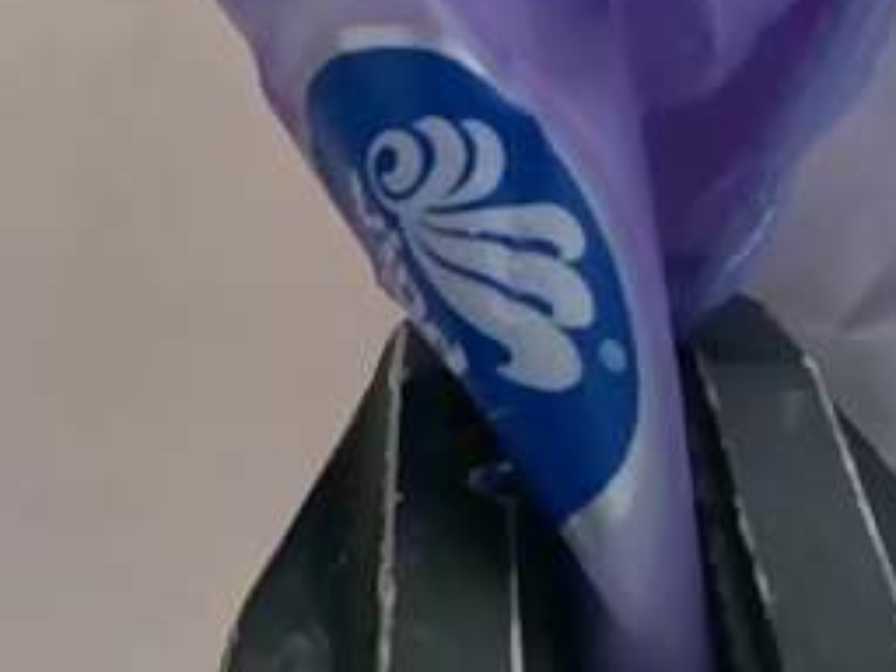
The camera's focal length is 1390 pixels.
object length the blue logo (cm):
2
